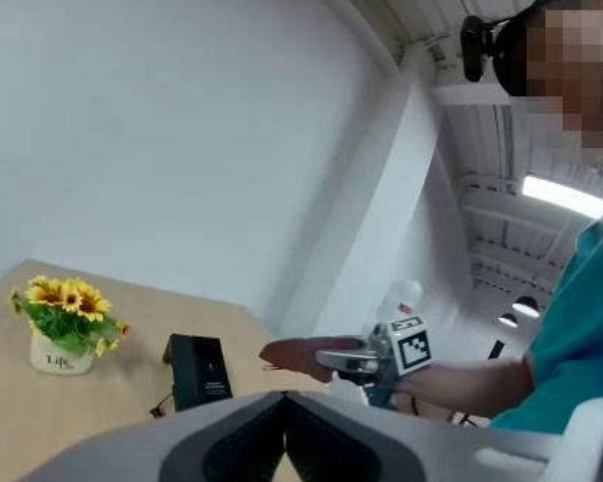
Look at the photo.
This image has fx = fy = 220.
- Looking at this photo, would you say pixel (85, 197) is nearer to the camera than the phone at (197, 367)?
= No
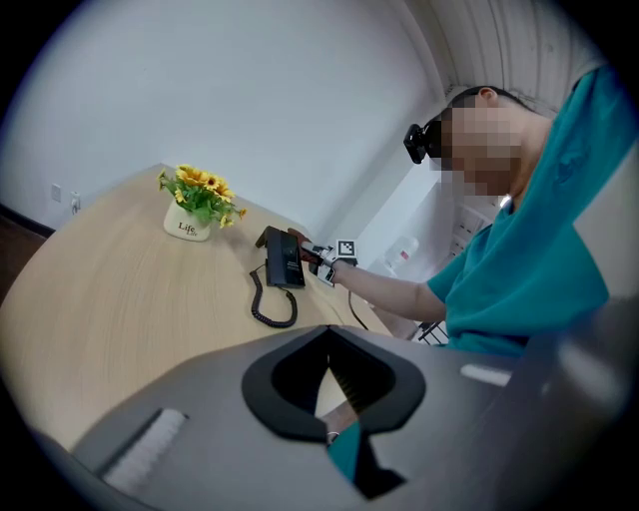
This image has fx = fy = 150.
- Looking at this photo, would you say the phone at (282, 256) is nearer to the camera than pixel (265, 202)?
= Yes
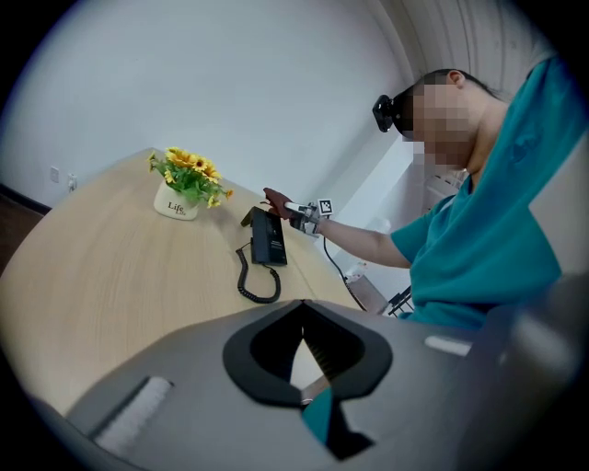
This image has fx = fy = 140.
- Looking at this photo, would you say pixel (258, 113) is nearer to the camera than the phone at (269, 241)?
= No
